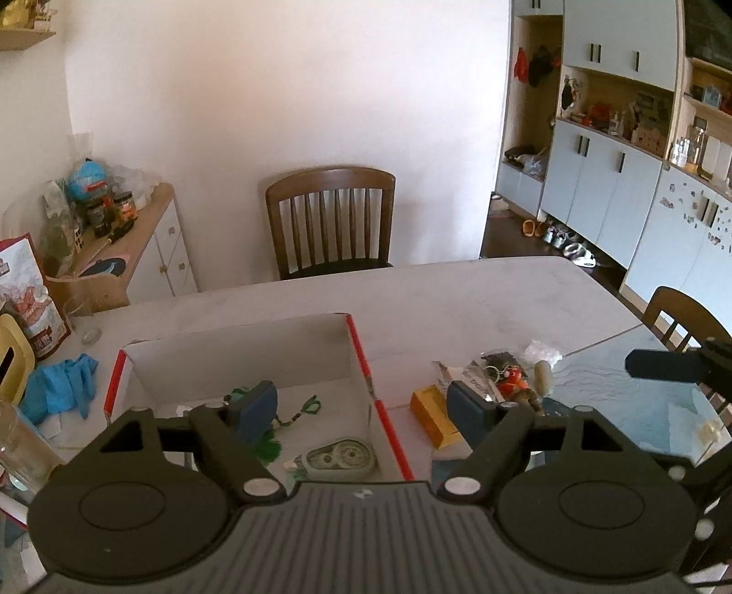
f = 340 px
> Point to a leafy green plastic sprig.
(306,407)
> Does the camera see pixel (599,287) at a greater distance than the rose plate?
Not visible
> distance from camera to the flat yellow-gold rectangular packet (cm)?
36.5 cm
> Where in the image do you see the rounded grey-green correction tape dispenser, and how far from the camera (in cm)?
(340,459), 32.3 cm
